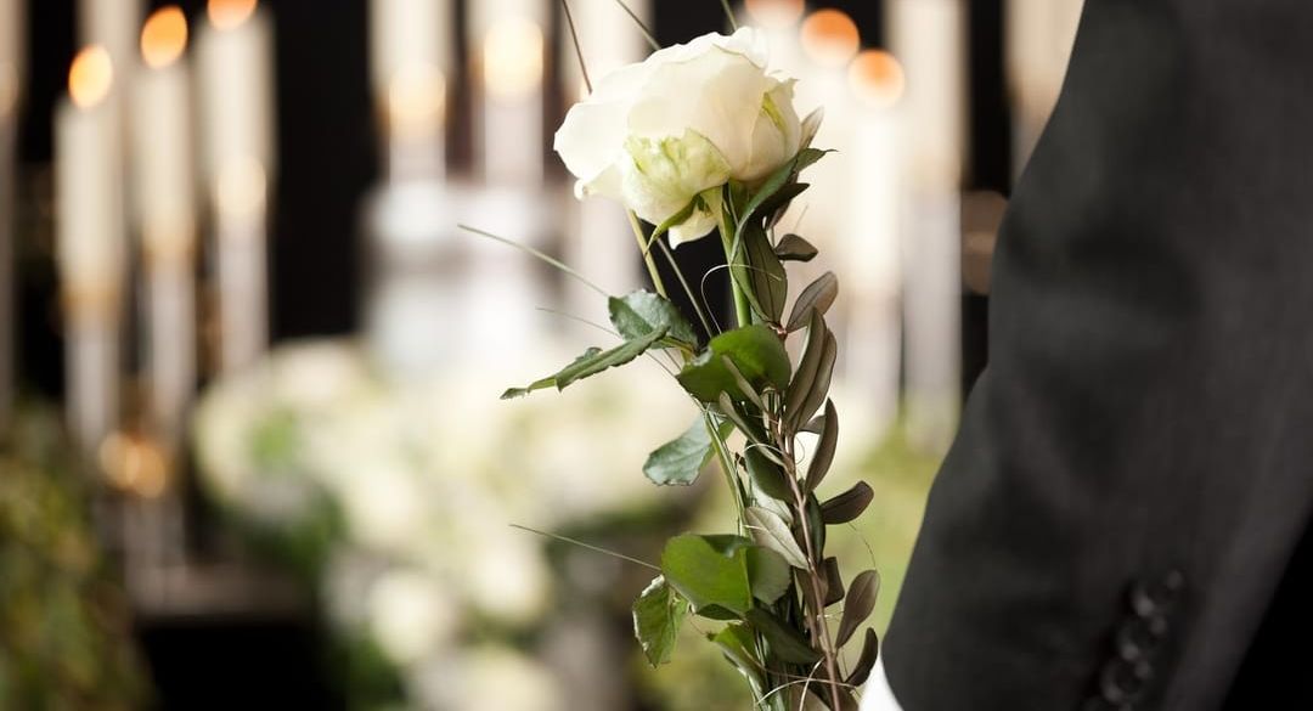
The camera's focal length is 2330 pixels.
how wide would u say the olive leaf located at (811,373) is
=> Approximately 11 millimeters
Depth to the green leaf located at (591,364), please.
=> Approximately 773 millimeters
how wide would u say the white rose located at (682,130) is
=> Approximately 79 millimeters
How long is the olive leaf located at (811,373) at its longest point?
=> Approximately 38 millimeters
